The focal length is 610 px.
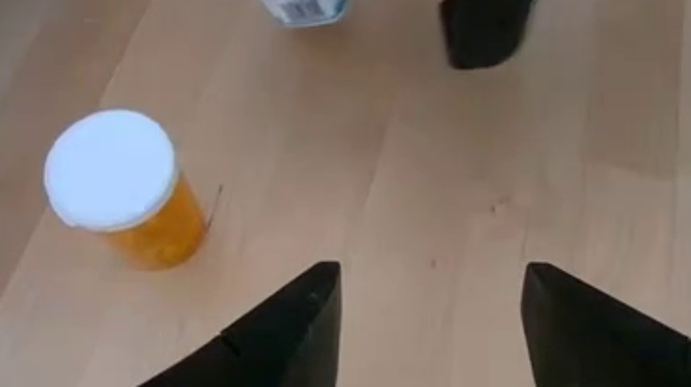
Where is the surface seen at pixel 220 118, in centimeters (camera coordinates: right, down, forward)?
(-6.2, -3.7, 30.5)

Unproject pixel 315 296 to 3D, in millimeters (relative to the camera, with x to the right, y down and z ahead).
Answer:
(-4, 16, 92)

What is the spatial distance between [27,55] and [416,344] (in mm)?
248

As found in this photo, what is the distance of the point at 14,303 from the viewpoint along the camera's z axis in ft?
0.879

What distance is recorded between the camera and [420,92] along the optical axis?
0.310m

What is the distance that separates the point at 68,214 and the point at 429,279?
0.148 metres

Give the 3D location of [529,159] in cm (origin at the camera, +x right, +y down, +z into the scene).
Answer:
(9.0, -1.6, 29.3)

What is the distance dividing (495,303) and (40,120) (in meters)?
0.236

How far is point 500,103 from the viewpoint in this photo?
306mm

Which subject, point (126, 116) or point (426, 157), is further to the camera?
point (426, 157)

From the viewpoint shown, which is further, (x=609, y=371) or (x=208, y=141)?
(x=208, y=141)

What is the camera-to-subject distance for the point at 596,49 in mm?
319

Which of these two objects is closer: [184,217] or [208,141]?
[184,217]

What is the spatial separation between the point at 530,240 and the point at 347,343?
0.096 metres

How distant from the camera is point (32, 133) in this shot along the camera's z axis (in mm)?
302

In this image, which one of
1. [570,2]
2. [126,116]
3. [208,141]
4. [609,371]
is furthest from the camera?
[570,2]

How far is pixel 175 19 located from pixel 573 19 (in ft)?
0.713

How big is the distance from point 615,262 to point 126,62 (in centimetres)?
26.1

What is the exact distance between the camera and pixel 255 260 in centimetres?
27.5

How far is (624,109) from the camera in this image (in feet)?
0.996

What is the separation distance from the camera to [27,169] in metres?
0.295

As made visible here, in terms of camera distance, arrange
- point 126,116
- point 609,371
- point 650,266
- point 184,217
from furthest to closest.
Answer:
point 650,266 → point 184,217 → point 126,116 → point 609,371

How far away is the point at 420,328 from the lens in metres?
0.262
